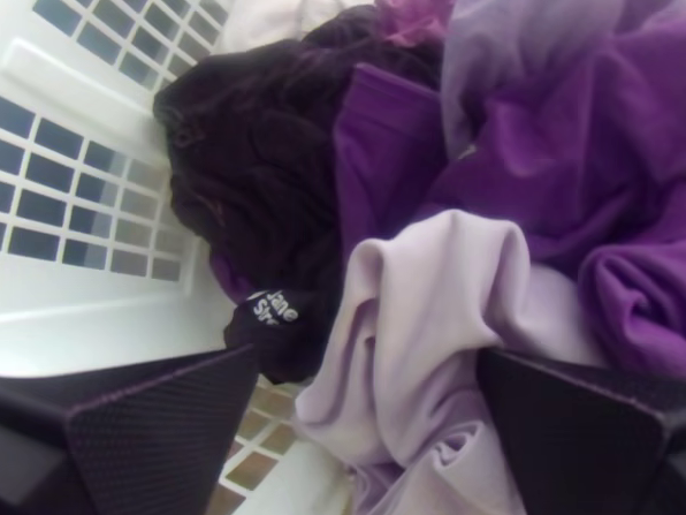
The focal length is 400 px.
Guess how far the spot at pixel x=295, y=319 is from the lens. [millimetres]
The camera is 216 millimetres from the spot at pixel x=295, y=319.
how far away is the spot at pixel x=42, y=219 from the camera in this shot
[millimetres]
Roughly 185 millimetres from the viewpoint.
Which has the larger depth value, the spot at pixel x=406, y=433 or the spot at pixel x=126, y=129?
My answer is the spot at pixel x=126, y=129.
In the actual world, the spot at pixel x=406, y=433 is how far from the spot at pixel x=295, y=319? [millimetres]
About 115 millimetres, straight-line.
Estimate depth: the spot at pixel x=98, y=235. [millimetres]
Maybe 229 millimetres.
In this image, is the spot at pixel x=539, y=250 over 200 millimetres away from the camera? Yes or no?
No
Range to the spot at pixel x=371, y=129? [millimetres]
It's roughly 162 millimetres from the lens.
